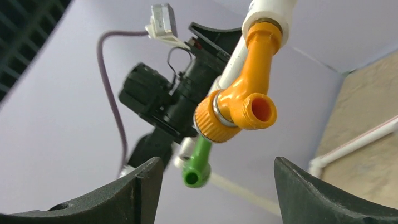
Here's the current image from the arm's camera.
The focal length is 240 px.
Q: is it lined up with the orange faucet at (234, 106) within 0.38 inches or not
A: no
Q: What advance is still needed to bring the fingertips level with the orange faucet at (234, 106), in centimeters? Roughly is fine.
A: 3 centimeters
